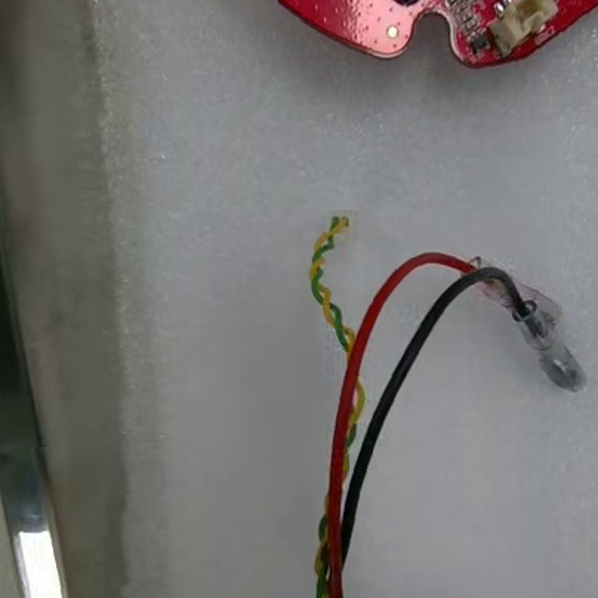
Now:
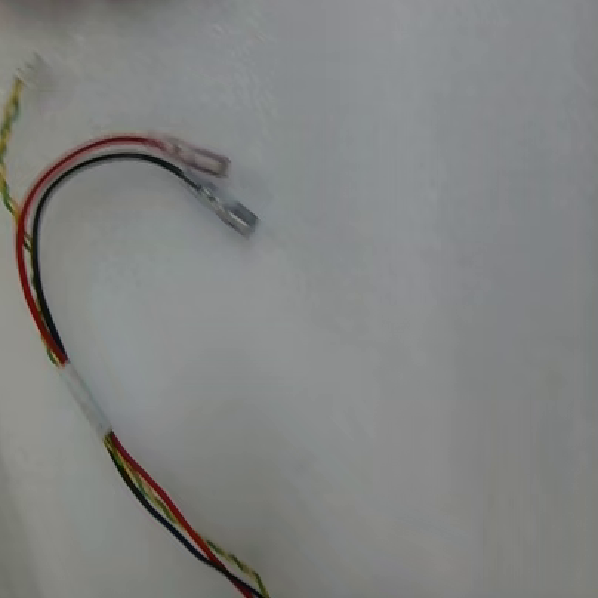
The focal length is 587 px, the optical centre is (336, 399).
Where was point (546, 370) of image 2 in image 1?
out of view
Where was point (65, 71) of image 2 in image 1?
[361, 164]
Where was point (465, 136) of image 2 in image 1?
out of view
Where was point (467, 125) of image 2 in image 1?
out of view
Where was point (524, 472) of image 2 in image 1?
out of view
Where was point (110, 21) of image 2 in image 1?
[432, 109]
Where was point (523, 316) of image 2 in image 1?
out of view
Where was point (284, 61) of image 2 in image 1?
out of view
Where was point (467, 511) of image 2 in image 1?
out of view
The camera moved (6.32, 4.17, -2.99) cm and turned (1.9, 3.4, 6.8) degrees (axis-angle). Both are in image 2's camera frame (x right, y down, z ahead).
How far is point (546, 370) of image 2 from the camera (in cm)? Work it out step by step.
Same point in image 1: out of view, so can't triangulate
Depth by eye ~ 17.4 cm
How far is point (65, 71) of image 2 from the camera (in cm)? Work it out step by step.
Same point in image 1: (361, 164)
Lens distortion: small
Without the rotation = (361, 164) rotated by (-1.9, -3.4, -6.8) degrees = (300, 187)
Shift in x = 300 - 65 = 235 px
Pixels from centre = 300 - 336 = -36 px
Depth = (focal length * move right - pixels from centre * move ahead) / shift = (587 * 6.32 - (-36) * (-2.99)) / 235 = (3709.84 - 107.64) / 235 = 3602.2 / 235 = 15.3 cm
